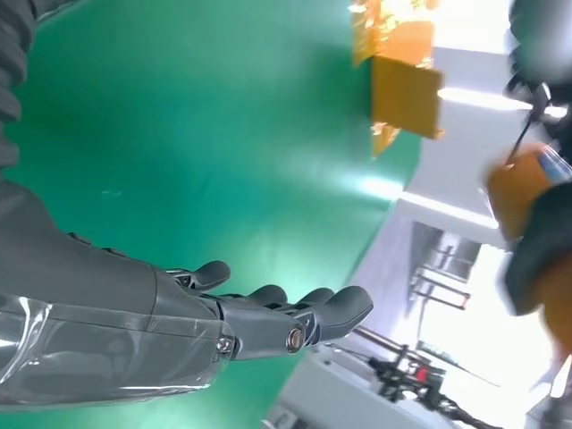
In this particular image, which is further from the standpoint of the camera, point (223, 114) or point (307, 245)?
point (307, 245)

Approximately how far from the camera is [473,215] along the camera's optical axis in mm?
1394

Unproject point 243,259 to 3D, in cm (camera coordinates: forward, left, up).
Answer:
(50.9, 5.6, -6.0)

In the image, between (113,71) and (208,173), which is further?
(208,173)

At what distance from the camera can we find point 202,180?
0.394 m

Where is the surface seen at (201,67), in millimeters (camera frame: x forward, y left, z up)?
(345, 76, 132)

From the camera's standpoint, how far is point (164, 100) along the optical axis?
325mm

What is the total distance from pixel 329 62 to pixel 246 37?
180 mm

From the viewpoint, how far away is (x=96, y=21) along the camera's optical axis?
25.7cm

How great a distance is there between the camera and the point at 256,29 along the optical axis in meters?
0.387

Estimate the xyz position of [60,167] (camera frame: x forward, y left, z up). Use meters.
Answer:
(0.267, 0.159, 0.033)

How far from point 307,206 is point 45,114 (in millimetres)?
419

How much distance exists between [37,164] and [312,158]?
390 millimetres

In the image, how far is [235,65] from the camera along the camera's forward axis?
381 mm

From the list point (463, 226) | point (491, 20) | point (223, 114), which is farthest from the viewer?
point (463, 226)

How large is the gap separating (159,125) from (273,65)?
0.543 ft

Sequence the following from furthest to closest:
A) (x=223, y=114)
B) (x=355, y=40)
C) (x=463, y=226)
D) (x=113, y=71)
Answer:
1. (x=463, y=226)
2. (x=355, y=40)
3. (x=223, y=114)
4. (x=113, y=71)

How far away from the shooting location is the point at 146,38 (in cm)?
29.1

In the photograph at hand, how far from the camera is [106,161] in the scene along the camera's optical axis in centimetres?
29.7

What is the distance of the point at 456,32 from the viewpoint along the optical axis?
1.100 meters

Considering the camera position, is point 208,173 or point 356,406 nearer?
point 208,173

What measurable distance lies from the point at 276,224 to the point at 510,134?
37.45 inches

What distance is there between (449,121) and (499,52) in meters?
0.241
